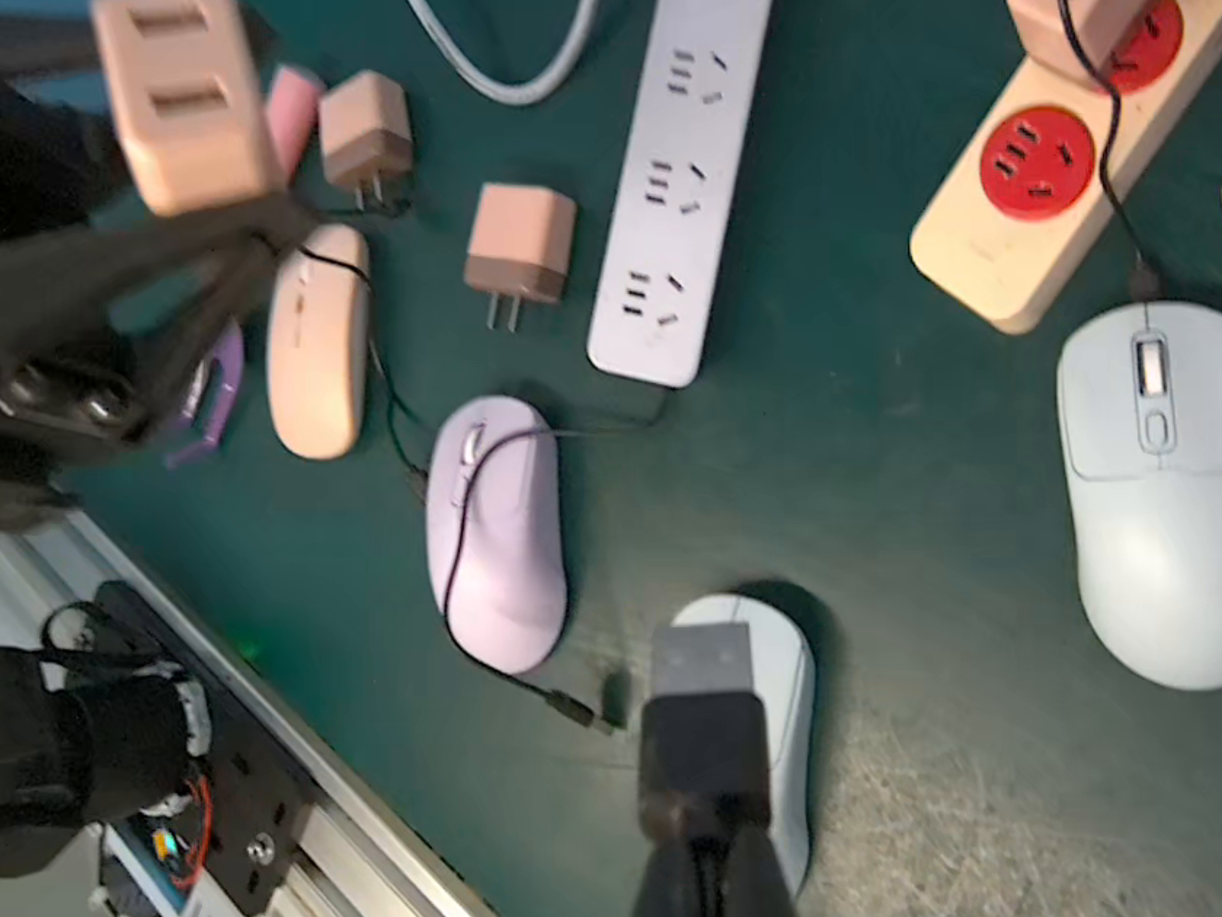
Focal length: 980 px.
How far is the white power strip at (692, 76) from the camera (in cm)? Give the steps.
Real span ≈ 4.5 cm
Edge pixels: (645, 67), (753, 89)
Span in the image = √((753 - 645)² + (89 - 67)²) = 110 px
Depth = focal length · real span / span in the image = 980 · 4.5 / 110 = 40.1 cm
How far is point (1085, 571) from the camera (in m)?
0.312
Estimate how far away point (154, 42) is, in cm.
17.6
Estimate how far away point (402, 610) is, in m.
0.473
